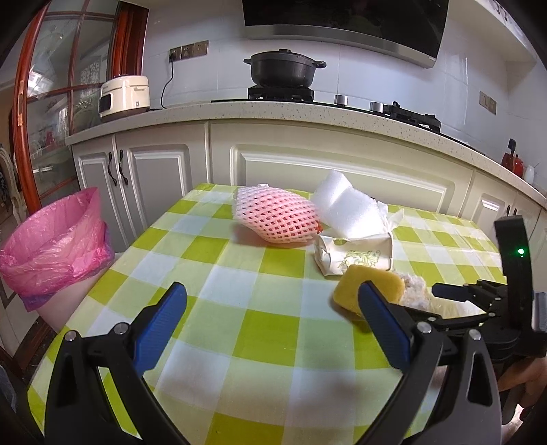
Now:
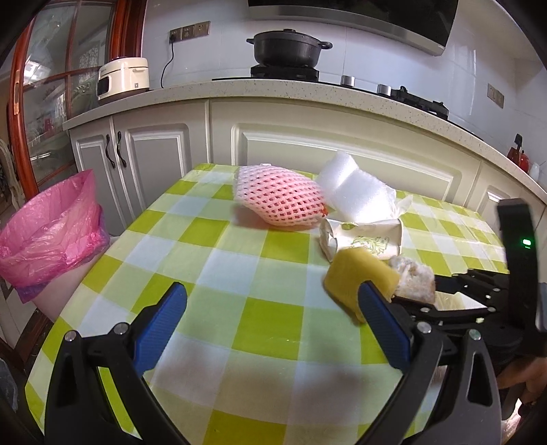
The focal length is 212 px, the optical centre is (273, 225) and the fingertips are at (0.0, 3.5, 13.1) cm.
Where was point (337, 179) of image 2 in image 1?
[331, 197]
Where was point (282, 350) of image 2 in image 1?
[279, 357]
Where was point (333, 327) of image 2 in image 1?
[329, 335]
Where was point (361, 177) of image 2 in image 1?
[352, 195]
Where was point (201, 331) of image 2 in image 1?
[203, 340]
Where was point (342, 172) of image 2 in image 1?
[335, 190]
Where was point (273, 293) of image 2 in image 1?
[271, 305]
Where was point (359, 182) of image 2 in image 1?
[351, 199]
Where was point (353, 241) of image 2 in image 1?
[346, 255]
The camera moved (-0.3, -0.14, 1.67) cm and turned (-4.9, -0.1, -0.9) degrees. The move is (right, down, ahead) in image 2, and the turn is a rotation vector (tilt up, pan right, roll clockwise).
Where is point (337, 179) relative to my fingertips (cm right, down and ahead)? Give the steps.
Same point in image 1: (331, 197)
Lens distortion: small
Without the rotation = (331, 197) rotated by (4.9, 0.1, 0.9) degrees = (333, 179)
Shift in x = 333 - 337 = -4 px, too small to triangulate
Depth by eye ~ 27.6 cm
Right of the camera ~ 8.9 cm
Down from the camera ~ -6.3 cm
From the fingertips = (right, down, depth) - fingertips = (8.9, -6.3, 27.6) - (0.0, 3.5, 13.1) = (8.9, -9.8, 14.5) cm
If I closed now, would that point be between the fingertips? no
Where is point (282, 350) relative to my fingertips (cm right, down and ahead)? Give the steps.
Same point in image 1: (279, 357)
Lens distortion: too large to triangulate
Depth by eye ~ 15.5 cm
Right of the camera ~ 0.8 cm
Down from the camera ~ 10.5 cm
From the fingertips = (right, down, depth) - fingertips = (0.8, 10.5, 15.5) - (0.0, 3.5, 13.1) = (0.8, 7.0, 2.4) cm
If I closed now, would that point be between the fingertips? no
